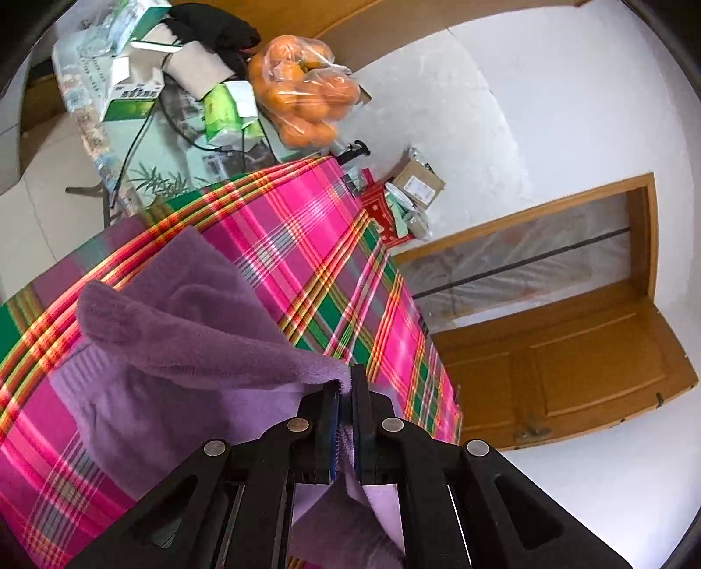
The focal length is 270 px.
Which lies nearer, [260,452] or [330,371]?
[260,452]

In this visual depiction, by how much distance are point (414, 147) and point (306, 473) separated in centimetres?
130.5

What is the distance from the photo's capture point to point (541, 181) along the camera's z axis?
0.95 m

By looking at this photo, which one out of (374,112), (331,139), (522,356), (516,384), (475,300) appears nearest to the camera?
(331,139)

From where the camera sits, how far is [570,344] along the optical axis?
117.3cm

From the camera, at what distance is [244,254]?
24.3cm

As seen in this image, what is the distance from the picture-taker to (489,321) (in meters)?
1.80

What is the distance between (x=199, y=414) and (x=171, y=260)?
10.6 cm

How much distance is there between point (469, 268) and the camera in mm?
1649

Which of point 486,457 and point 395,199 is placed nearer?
point 486,457

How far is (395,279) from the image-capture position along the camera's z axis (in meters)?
0.52

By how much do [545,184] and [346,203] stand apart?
112.8 centimetres

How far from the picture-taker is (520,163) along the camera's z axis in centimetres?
93.8

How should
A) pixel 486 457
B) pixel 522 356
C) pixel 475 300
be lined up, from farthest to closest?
1. pixel 475 300
2. pixel 522 356
3. pixel 486 457

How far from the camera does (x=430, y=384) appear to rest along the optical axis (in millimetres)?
542

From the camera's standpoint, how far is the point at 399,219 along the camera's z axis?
1046mm

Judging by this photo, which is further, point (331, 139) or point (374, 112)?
point (374, 112)

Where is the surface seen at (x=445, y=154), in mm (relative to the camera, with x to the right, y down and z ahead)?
(440, -673, 1055)

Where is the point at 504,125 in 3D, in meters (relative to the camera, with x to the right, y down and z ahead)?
(0.688, -0.780, 0.865)

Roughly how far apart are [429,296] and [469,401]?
2.679 feet

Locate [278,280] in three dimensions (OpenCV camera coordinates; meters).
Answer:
(-0.073, -0.021, 0.273)

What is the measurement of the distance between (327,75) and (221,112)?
25.2 centimetres

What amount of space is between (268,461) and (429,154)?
1307mm
